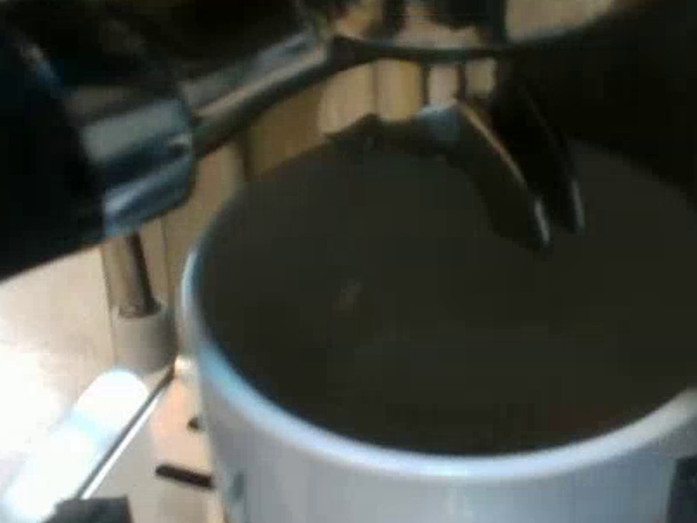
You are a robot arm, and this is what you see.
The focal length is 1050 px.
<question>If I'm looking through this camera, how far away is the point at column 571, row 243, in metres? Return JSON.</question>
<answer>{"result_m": 0.148}</answer>
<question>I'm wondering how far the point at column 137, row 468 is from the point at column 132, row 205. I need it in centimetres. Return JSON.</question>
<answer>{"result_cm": 15.3}</answer>
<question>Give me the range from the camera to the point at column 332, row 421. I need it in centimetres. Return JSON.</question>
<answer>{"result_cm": 13.2}</answer>
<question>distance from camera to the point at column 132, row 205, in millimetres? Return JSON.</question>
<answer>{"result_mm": 108}</answer>
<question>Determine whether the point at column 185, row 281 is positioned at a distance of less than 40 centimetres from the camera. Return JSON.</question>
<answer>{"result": true}</answer>
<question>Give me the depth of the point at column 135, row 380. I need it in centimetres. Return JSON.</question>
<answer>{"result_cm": 27.4}</answer>
